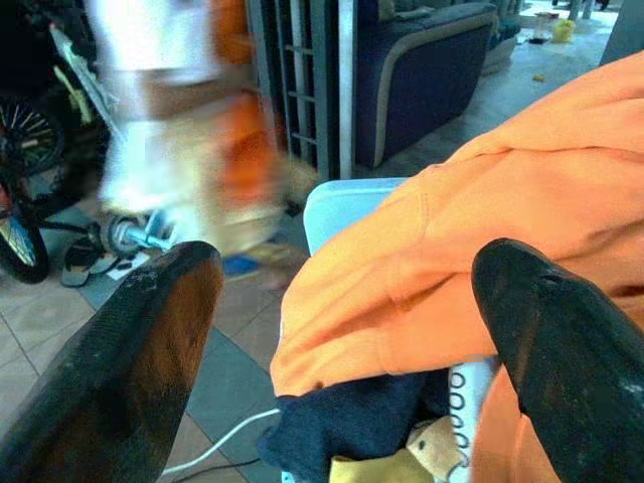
1. Is the surface at x=614, y=175 nearer the camera than the surface at x=472, y=162, or is it the reverse?
A: the surface at x=472, y=162
B: the surface at x=614, y=175
B
2. Estimate the distance from the camera to the surface at x=409, y=444.
A: 0.090 m
B: 0.199 m
B
3. What's the distance to the surface at x=377, y=284 from the camera position?
A: 0.122 m
B: 0.076 m
C: 0.195 m
C
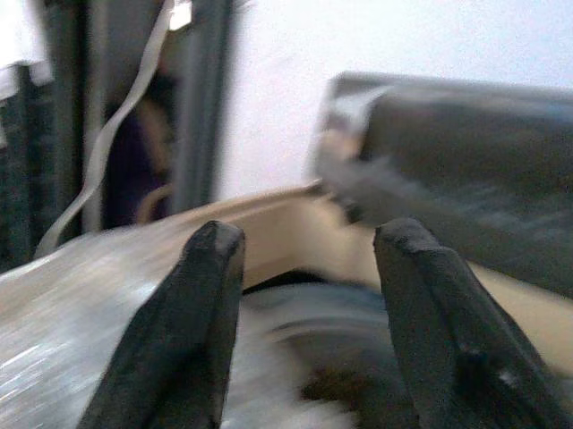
4. Is the surface at x=402, y=342 nearer the camera than the surface at x=280, y=215, or is it the reverse?
A: the surface at x=280, y=215
B: the surface at x=402, y=342
B
5. Estimate the distance from the camera to the surface at x=218, y=39.
A: 0.471 m
B: 0.960 m
C: 0.673 m
C
6. What's the distance to the surface at x=354, y=13 from the camera position?
A: 0.523 m
B: 0.992 m
A
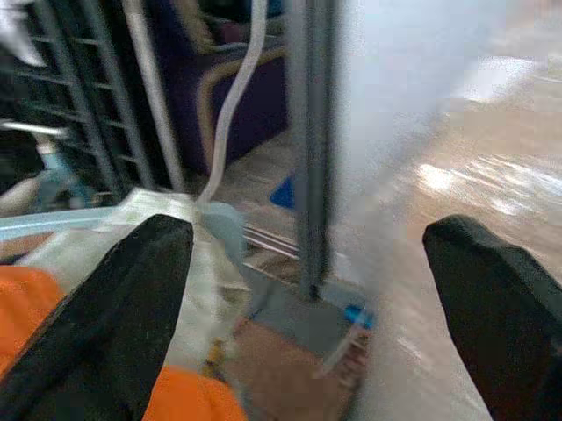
7. Is the surface at x=324, y=191 nearer the camera than the surface at x=291, y=242, or is it the reverse?
A: the surface at x=324, y=191
B: the surface at x=291, y=242
A
8. Estimate the distance from the camera to the surface at x=173, y=258.
A: 0.028 m
B: 0.048 m
C: 0.016 m
D: 0.085 m
D
9. What's the distance to the surface at x=348, y=104 from the camera position?
A: 1.398 m
B: 0.719 m
B
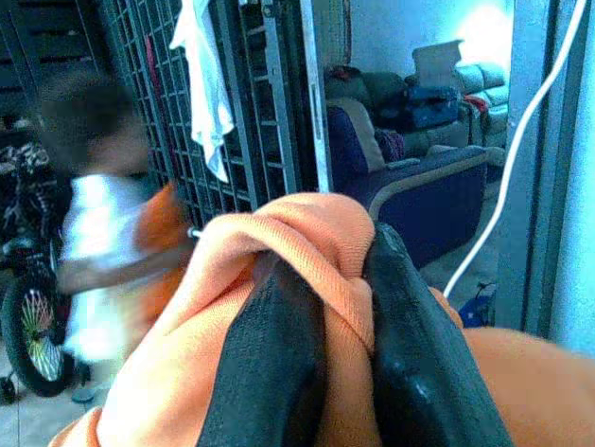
10. Is the surface at x=574, y=303 nearer the camera than the surface at x=556, y=39, or is it the reverse?
A: the surface at x=574, y=303
B: the surface at x=556, y=39
B
11. Estimate the distance from the camera to the surface at x=511, y=63.
A: 1.072 m
B: 0.129 m
C: 0.262 m
D: 0.529 m
D
12. What's the distance to the surface at x=119, y=420 from the camera position?
A: 0.160 m
B: 0.092 m
C: 0.279 m
B
